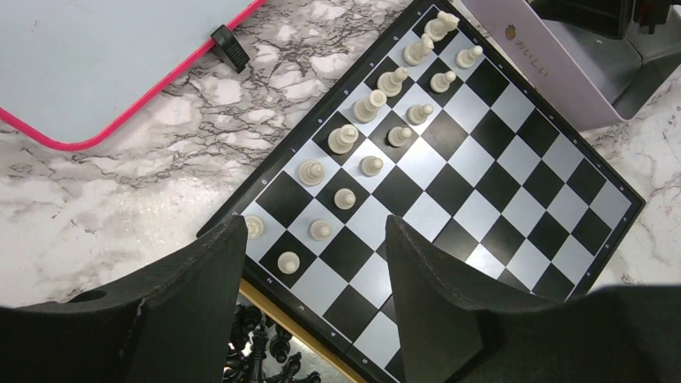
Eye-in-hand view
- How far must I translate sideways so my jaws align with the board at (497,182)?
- Right 147 millimeters
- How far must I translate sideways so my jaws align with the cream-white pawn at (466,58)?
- Right 121 millimeters
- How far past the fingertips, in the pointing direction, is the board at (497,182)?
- 121 millimeters
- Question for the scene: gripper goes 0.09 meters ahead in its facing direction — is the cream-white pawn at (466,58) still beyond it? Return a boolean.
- True
